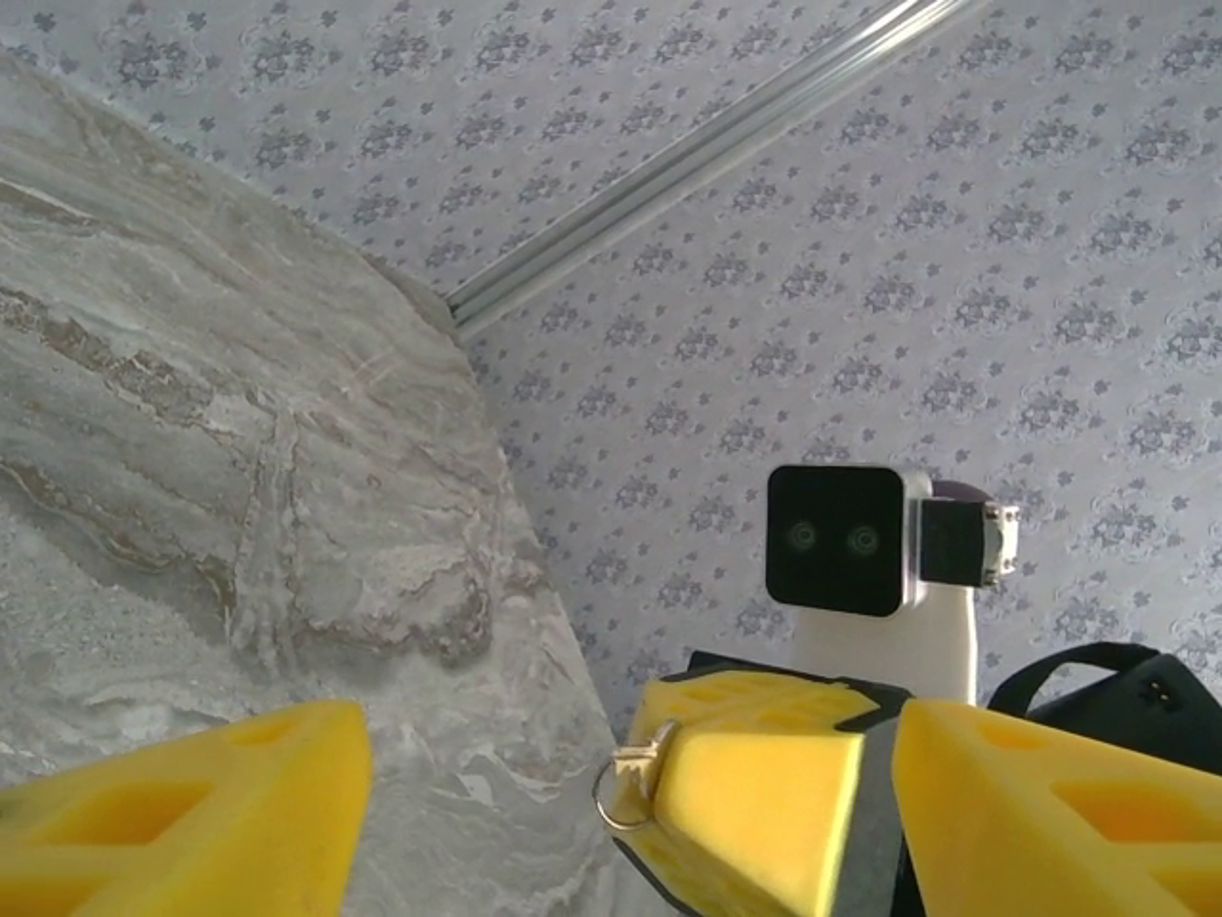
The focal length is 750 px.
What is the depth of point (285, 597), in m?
0.439
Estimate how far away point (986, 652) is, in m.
0.668
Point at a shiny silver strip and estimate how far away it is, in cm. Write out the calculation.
Pixel: (829, 71)
Edge pixels: (697, 128), (725, 171)
Size in pixels = sqrt((725 - 697)^2 + (171 - 128)^2) = 51 px
Actual size ≈ 5.5 cm
Depth = focal length * actual size / size in pixels = 750 * 5.5 / 51 = 80.9 cm
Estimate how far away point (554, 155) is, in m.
0.767
